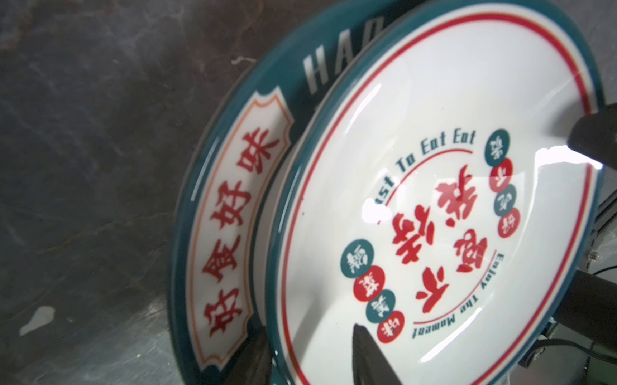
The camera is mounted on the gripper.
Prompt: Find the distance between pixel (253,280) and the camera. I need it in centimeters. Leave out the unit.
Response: 8.4

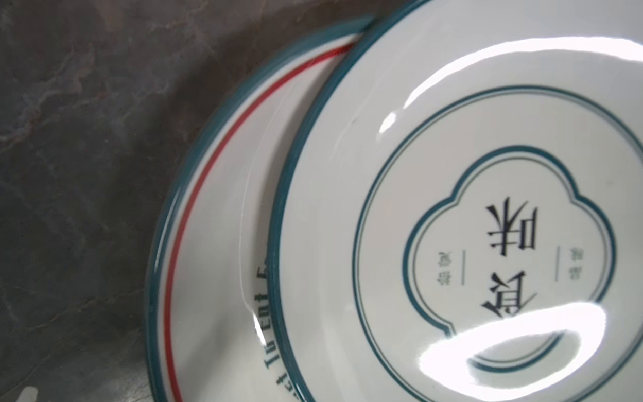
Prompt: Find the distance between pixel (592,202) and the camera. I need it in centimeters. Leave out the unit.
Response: 14.8

